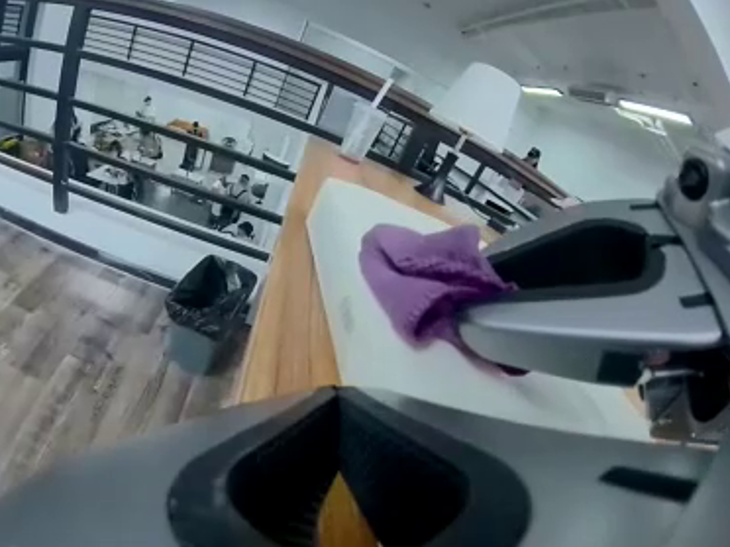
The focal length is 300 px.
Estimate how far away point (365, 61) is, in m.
5.360
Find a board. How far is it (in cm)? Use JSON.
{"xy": [348, 291], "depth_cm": 19.7}
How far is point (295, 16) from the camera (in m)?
4.841
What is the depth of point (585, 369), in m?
0.088
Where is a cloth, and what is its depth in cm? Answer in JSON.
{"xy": [424, 283], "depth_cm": 12.7}
